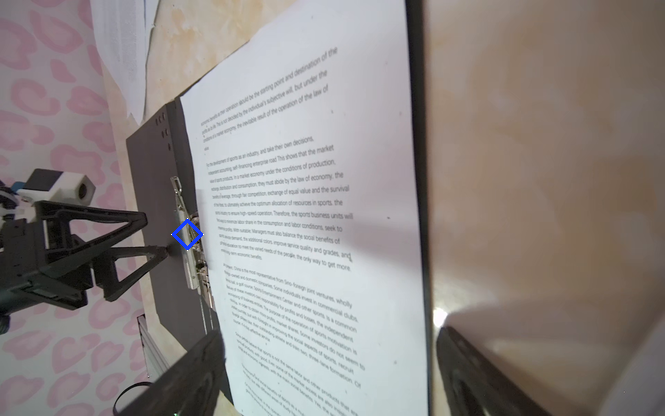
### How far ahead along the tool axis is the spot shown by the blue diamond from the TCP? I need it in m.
Around 0.125 m forward.

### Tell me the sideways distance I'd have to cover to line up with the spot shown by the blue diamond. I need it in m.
0.132 m left to line up with the spot shown by the blue diamond.

